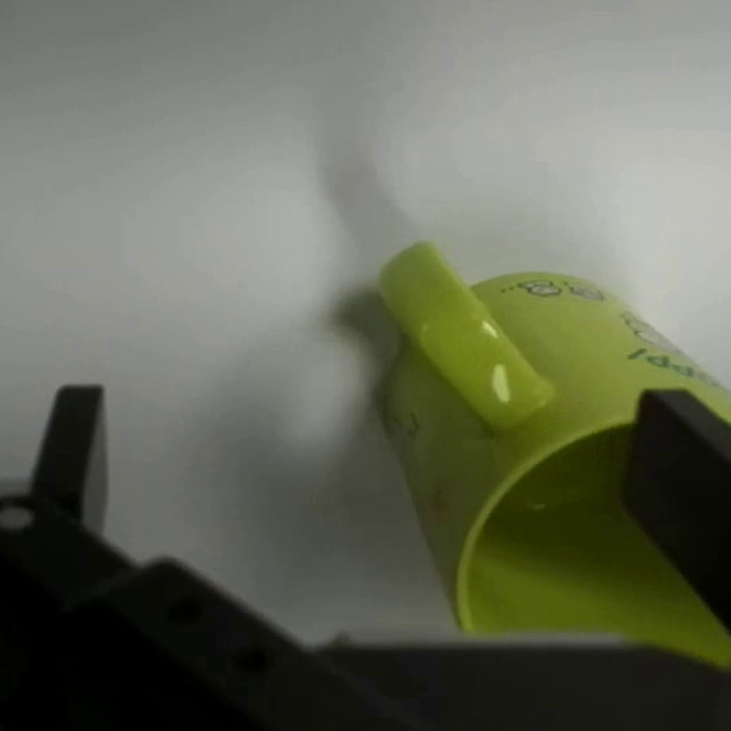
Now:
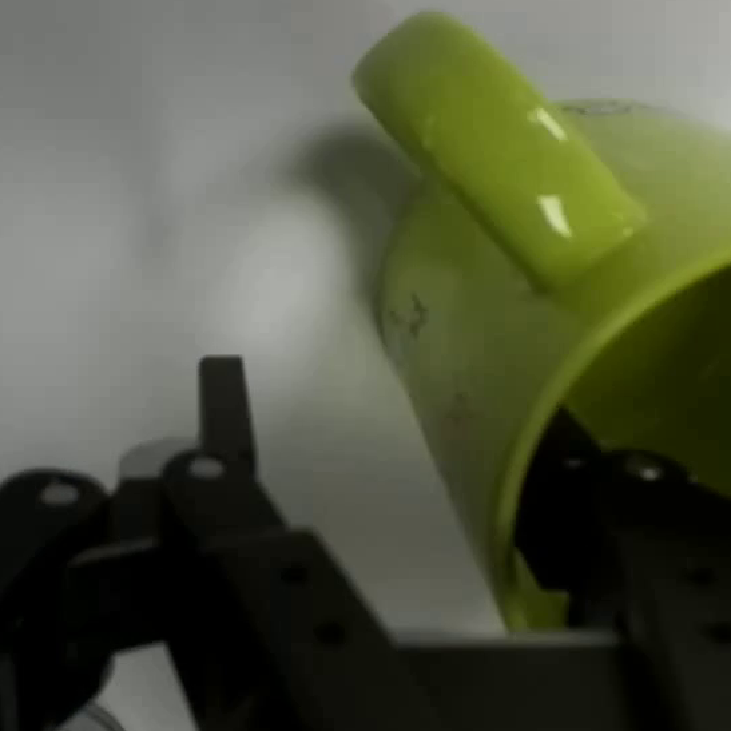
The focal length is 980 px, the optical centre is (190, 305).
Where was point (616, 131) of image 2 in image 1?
[545, 312]
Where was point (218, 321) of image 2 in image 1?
[283, 422]
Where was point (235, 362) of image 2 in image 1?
[303, 474]
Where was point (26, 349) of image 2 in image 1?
[147, 446]
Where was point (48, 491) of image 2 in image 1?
on the gripper
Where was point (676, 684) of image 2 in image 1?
on the gripper
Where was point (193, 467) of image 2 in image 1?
on the gripper
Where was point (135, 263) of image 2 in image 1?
[224, 386]
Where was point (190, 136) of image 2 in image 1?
[260, 300]
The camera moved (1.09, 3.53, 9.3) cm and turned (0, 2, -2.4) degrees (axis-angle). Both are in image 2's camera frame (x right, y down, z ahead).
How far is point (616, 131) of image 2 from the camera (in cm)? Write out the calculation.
In image 1: (545, 312)
Lens distortion: small
With the camera's turn undone = (545, 312) rotated by (0, -2, 2.4) degrees = (506, 326)
Shift in y = 326 − 131 = 195 px
Pixels from centre = 326 − 305 = 21 px
Depth = (focal length × move down − pixels from centre × move ahead) / shift = (980 × 3.53 − 21 × 9.3) / 195 = (3459.4 − 195.3) / 195 = 3264.1 / 195 = 16.7 cm
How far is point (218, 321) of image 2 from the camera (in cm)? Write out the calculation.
In image 1: (283, 422)
Lens distortion: small
With the camera's turn undone = (283, 422) rotated by (0, -2, 2.4) degrees = (244, 425)
Shift in y = 425 − 321 = 104 px
Pixels from centre = 425 − 305 = 120 px
Depth = (focal length × move down − pixels from centre × move ahead) / shift = (980 × 3.53 − 120 × 9.3) / 104 = (3459.4 − 1116) / 104 = 2343.4 / 104 = 22.5 cm
